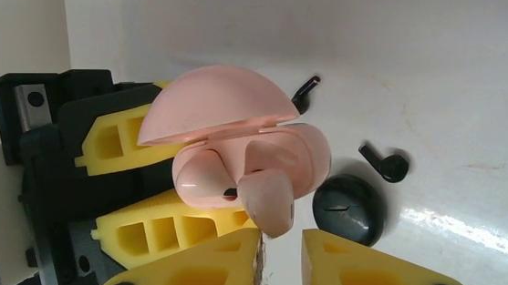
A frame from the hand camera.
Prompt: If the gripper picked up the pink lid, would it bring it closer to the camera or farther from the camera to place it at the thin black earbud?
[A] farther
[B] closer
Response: [A] farther

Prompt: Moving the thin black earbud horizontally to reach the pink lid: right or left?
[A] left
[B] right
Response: [A] left

